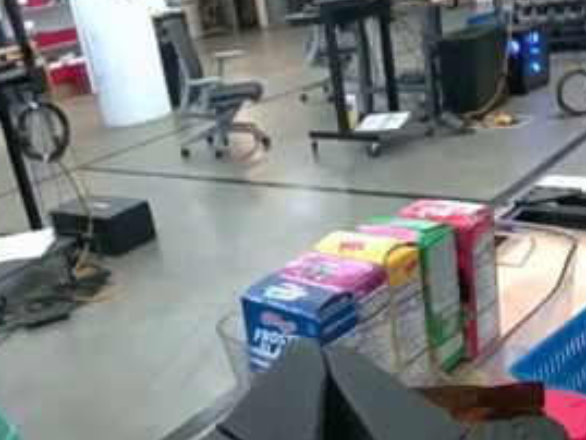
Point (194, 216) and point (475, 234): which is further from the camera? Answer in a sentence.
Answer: Depth comparison of point (194, 216) and point (475, 234): the farther is point (194, 216).
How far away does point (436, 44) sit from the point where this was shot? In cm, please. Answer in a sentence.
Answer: The distance between the camera and point (436, 44) comes out to 382 centimeters.
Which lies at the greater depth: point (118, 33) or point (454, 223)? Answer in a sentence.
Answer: Of point (118, 33) and point (454, 223), the one farther from the camera is point (118, 33).
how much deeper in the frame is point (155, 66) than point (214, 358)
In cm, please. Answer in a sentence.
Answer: Seen from the camera, point (155, 66) lies further off than point (214, 358) by about 254 centimeters.
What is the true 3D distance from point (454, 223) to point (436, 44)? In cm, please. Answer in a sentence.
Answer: The real-world distance between point (454, 223) and point (436, 44) is approximately 347 centimeters.
